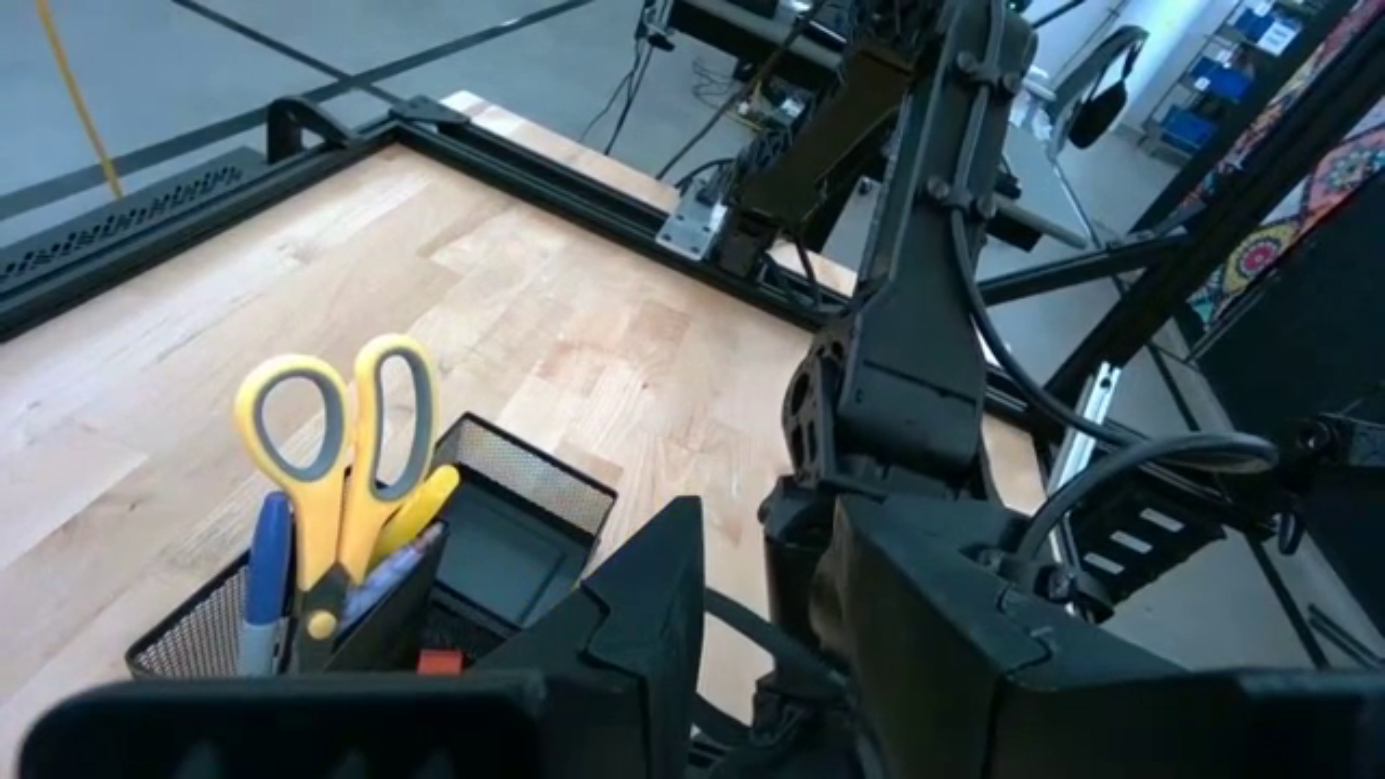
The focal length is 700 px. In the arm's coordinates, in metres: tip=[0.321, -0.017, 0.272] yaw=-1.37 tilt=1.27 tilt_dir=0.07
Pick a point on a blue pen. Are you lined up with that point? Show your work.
Blue pen: pixel (265, 574)
Spot straight below the gripper: below the picture
Gap right in the picture ≈ -0.109 m
Gap up in the picture ≈ 0.082 m
Picture right, in the arm's axes = (cos(yaw), sin(yaw)) = (cos(-1.37), sin(-1.37)) = (0.199, -0.980)
Picture up, in the arm's axes = (-sin(yaw), cos(yaw)) = (0.980, 0.199)
Move = gap right × picture right + gap up × picture up = -0.109 × (0.199, -0.980) + 0.082 × (0.980, 0.199) = (0.059, 0.123) m
Target = tip + move = (0.321, -0.017) + (0.059, 0.123) = (0.380, 0.106) m
Length of the move = √(0.059² + 0.123²) = 0.136 m
Lined up (within 0.02 m)? 0.136 ≥ 0.02, so no
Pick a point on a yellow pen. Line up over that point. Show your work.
Yellow pen: pixel (416, 516)
Spot straight below the gripper: below the picture
Gap right in the picture ≈ -0.067 m
Gap up in the picture ≈ 0.118 m
Picture right, in the arm's axes = (cos(yaw), sin(yaw)) = (cos(-1.37), sin(-1.37)) = (0.199, -0.980)
Picture up, in the arm's axes = (-sin(yaw), cos(yaw)) = (0.980, 0.199)
Move = gap right × picture right + gap up × picture up = -0.067 × (0.199, -0.980) + 0.118 × (0.980, 0.199) = (0.102, 0.089) m
Target = tip + move = (0.321, -0.017) + (0.102, 0.089) = (0.423, 0.072) m
Length of the move = √(0.102² + 0.089²) = 0.135 m
Lined up to begin with (within 0.02 m)? 0.135 ≥ 0.02, so no
